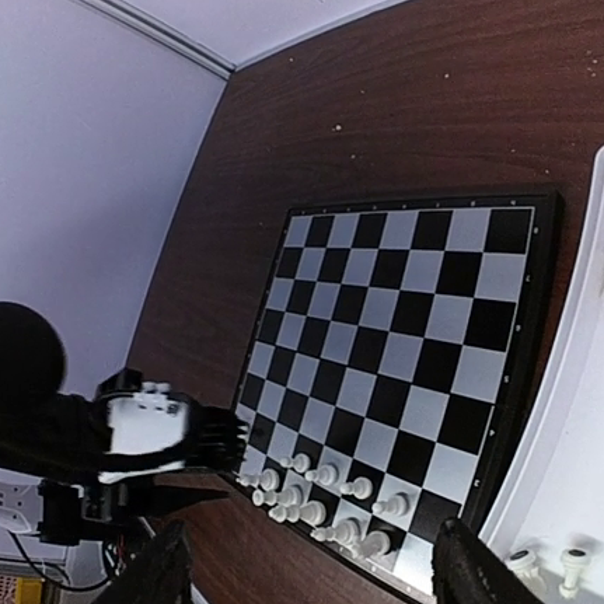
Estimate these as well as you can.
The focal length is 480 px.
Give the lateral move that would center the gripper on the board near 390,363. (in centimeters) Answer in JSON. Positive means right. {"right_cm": 5.7}
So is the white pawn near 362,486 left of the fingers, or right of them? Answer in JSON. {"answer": "right"}
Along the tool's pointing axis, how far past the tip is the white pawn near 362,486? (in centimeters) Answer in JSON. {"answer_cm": 16.6}
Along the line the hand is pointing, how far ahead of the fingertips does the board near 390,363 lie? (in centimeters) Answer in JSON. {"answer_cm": 22.1}
